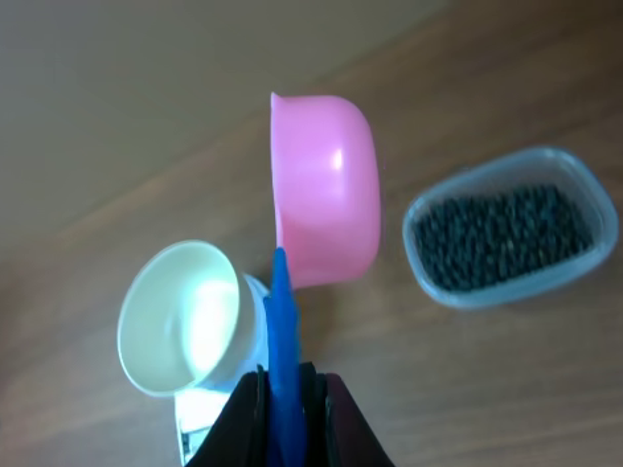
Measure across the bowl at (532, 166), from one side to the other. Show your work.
True span ~ 12.4 cm
Edges: (485, 165), (534, 295)
Span in the image = sqrt((534 - 485)**2 + (295 - 165)**2) = 139 px
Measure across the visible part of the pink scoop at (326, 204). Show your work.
True span ~ 6.3 cm
Edges: (319, 96), (332, 282)
Span in the image = sqrt((332 - 319)**2 + (282 - 96)**2) = 186 px
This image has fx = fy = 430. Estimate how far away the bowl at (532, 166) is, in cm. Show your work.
Depth = focal length * true span / span in the image = 430 * 12.4 / 139 = 38.4 cm
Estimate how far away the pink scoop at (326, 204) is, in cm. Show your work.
Depth = focal length * true span / span in the image = 430 * 6.3 / 186 = 14.6 cm
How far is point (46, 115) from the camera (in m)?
0.609
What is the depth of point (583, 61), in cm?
46.2
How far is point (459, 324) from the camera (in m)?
0.419
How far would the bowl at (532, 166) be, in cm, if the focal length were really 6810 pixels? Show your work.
Depth = focal length * true span / span in the image = 6810 * 12.4 / 139 = 607.5 cm
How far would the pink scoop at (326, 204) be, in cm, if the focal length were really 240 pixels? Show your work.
Depth = focal length * true span / span in the image = 240 * 6.3 / 186 = 8.1 cm
